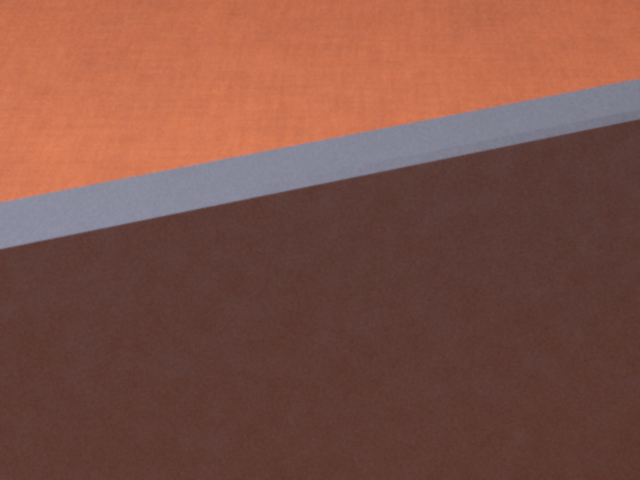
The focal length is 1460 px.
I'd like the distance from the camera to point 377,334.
22.9 cm.
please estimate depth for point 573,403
26.9 cm.
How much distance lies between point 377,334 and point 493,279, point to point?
2.0 cm.
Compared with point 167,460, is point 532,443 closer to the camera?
No.
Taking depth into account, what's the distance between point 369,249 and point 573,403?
7.5 cm.
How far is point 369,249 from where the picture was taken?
21.2 cm.
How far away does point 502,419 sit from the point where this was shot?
26.4 cm.
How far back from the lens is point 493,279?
22.9 cm.
